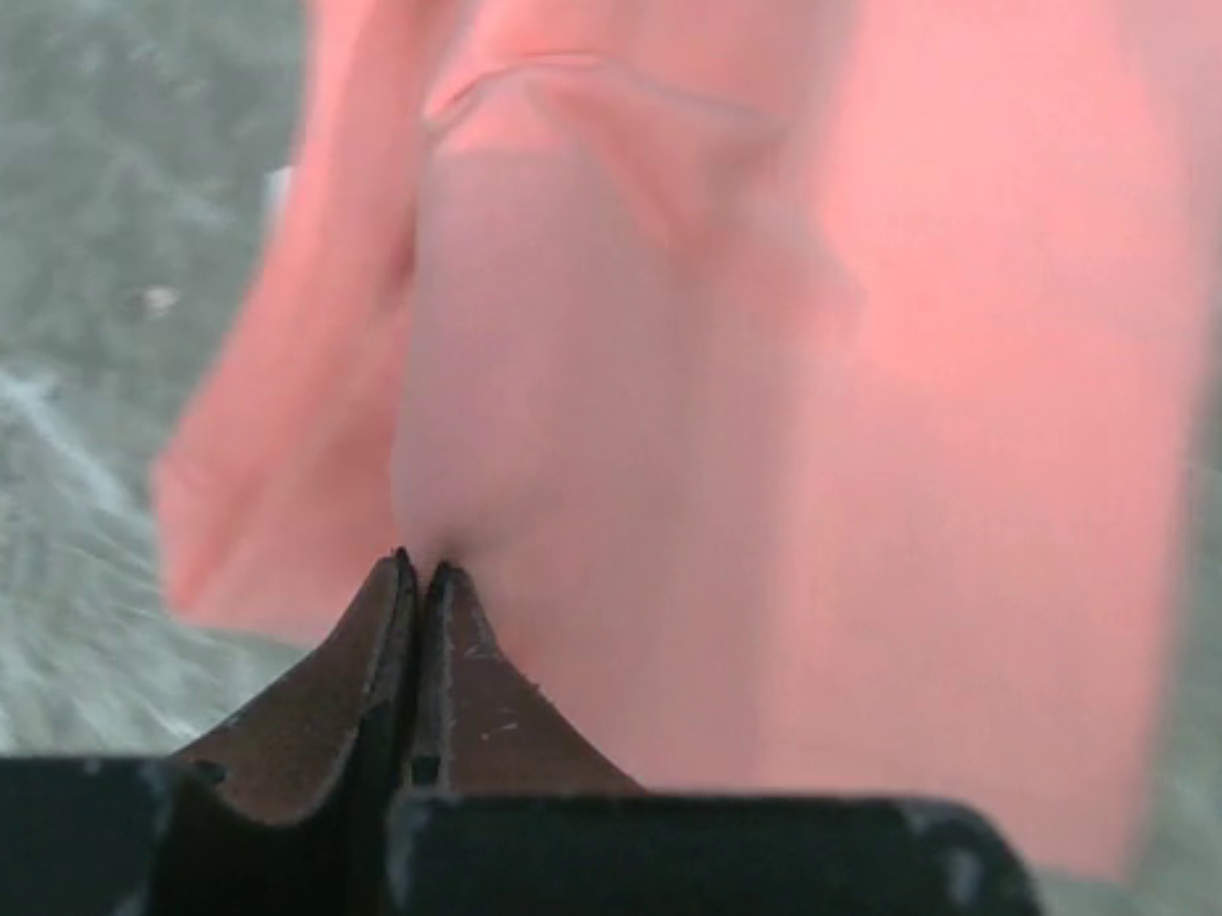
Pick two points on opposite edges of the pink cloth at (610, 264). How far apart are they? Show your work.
Actual span ≈ 24.8 cm
Endpoints: (288, 201), (1207, 383)
Span in the image = √((1207 − 288)² + (383 − 201)²) = 937 px
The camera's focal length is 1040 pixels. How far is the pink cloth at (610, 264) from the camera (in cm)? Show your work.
Depth = focal length × actual span / span in the image = 1040 × 24.8 / 937 = 27.5 cm
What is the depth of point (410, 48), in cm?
26.6
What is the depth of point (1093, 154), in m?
0.268
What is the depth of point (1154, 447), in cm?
27.0
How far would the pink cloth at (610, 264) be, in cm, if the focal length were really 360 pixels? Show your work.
Depth = focal length × actual span / span in the image = 360 × 24.8 / 937 = 9.5 cm
